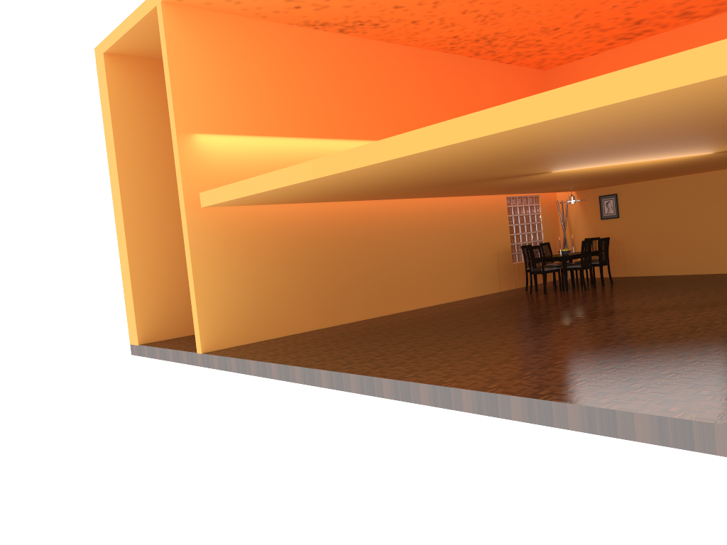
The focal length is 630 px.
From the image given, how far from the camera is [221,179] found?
785 centimetres

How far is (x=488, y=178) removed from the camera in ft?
24.0

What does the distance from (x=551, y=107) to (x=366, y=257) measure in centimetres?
578

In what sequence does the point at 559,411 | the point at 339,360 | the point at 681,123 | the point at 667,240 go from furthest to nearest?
1. the point at 667,240
2. the point at 339,360
3. the point at 681,123
4. the point at 559,411

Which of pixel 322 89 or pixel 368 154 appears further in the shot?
pixel 322 89

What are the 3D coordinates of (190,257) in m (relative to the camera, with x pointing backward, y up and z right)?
(-7.53, 0.18, -2.07)

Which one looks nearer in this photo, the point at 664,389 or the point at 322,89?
the point at 664,389

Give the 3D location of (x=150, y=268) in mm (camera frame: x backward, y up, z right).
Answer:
(-9271, 57, -3142)

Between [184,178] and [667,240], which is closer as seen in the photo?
[184,178]

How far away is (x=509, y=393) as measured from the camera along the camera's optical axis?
4.22 meters

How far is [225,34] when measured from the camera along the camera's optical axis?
7945 mm

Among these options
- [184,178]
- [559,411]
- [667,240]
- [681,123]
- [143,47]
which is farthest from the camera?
[667,240]

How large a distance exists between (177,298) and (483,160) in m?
5.76

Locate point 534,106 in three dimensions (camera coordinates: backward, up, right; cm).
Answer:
(-380, 100, 103)

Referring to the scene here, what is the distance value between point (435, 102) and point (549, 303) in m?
3.88

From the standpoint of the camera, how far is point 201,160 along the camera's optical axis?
7.68 metres

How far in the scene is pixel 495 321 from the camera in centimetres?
766

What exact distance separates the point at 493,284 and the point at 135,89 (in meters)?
6.67

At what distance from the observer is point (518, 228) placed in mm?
11852

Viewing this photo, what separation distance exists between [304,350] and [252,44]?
13.5 feet

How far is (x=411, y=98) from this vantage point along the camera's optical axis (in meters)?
10.1

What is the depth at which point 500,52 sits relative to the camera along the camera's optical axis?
1100 centimetres

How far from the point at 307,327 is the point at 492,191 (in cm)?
364
